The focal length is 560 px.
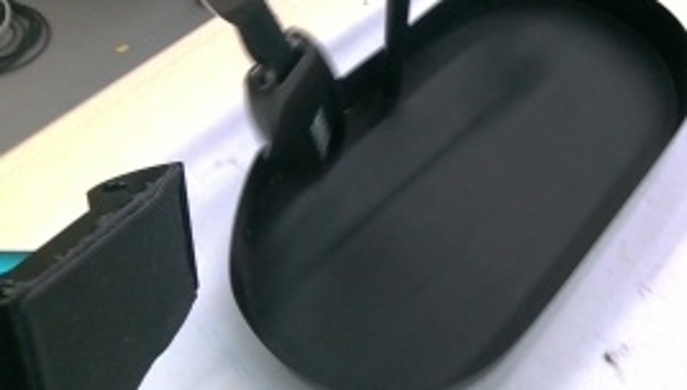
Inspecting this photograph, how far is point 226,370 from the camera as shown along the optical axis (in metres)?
0.264

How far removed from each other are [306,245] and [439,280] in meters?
0.069

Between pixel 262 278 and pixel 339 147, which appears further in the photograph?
pixel 339 147

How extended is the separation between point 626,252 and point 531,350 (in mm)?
72

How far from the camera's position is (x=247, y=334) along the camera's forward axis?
0.271 metres

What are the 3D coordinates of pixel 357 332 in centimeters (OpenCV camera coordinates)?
(0.7, 6.3, 26.5)

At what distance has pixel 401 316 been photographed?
26.6 cm

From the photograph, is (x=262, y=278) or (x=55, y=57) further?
(x=55, y=57)

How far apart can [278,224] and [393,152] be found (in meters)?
0.074

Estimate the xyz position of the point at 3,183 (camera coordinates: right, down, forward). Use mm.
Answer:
(-196, -8, 344)

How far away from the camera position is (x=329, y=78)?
0.255 metres

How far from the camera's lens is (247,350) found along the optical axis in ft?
0.878

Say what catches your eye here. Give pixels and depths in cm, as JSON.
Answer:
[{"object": "black fob", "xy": [288, 101], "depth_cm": 24.1}, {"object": "tray", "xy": [575, 183], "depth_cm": 29.1}]

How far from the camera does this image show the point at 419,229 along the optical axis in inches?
11.25

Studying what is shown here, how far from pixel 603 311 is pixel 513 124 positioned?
11.3cm

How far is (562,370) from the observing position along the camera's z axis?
24.9 centimetres

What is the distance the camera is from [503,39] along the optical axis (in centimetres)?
34.3

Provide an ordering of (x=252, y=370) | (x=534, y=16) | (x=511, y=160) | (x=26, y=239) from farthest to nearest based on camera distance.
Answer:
(x=534, y=16) > (x=26, y=239) > (x=511, y=160) > (x=252, y=370)
